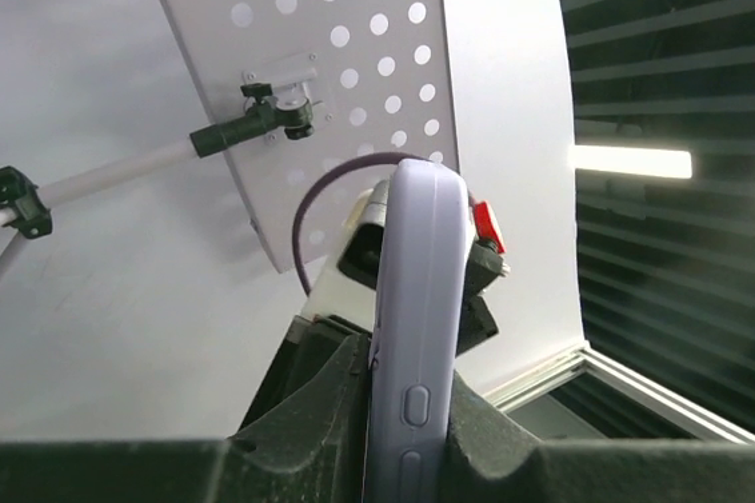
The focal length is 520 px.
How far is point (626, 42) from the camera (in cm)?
225.8
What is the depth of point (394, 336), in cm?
7.8
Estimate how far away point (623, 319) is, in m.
2.957
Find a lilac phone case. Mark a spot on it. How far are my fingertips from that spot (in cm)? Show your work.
Where the fingertips would meet: at (394, 352), depth: about 14.9 cm
Lilac phone case: at (411, 351), depth: about 7.9 cm
Ahead = object depth - fingertip depth = 7.9 - 14.9 = -7.0 cm
Right of the fingertips: about 0.3 cm
Down from the fingertips: about -0.9 cm
Straight-line distance = sqrt(ahead^2 + right^2 + down^2) = sqrt((-7.0)^2 + 0.3^2 + (-0.9)^2) = 7.1 cm
